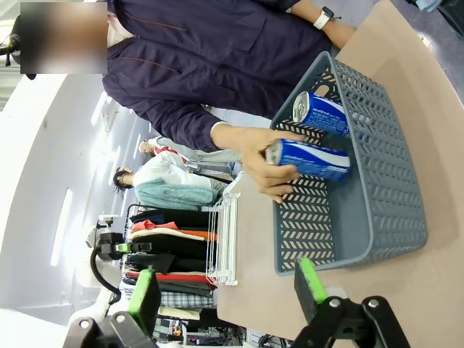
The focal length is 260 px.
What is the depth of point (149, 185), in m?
1.797
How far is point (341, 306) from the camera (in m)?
0.090
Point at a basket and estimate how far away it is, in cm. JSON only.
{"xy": [322, 232], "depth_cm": 51.6}
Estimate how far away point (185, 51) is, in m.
0.607
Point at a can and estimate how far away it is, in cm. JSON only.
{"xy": [313, 159], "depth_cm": 45.8}
